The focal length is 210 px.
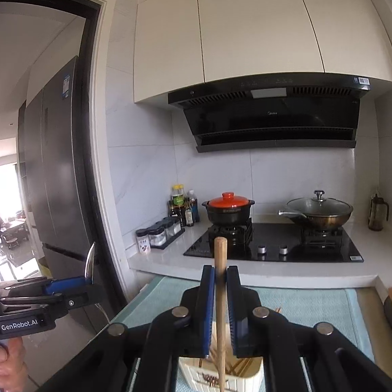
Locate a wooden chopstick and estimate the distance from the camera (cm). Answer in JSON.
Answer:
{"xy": [221, 307], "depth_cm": 11.6}

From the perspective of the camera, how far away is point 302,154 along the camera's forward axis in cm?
103.9

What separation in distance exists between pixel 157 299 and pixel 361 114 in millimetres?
1371

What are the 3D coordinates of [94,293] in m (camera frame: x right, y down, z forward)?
(-0.099, 0.089, 0.164)

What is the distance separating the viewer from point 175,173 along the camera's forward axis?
1.358 metres

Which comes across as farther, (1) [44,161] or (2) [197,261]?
(1) [44,161]

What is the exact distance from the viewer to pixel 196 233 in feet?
3.722

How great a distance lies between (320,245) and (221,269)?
0.831 metres

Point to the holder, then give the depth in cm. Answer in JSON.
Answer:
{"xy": [244, 388], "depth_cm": 24.1}

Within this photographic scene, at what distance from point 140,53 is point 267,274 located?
1.210m

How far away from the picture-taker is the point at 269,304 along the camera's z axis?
0.561m

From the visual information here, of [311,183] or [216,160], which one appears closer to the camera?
[311,183]

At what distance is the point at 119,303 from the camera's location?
3.067 ft

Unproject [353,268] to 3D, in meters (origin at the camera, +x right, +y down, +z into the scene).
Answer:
(0.556, 0.250, 0.548)

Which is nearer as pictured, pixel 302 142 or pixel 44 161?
pixel 302 142

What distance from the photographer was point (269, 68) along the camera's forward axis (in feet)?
2.237

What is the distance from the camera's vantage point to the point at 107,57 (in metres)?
0.748

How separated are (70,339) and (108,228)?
53.72 inches

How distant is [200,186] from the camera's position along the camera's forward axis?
4.352ft

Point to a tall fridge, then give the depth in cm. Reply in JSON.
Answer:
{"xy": [50, 191], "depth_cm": 103.4}
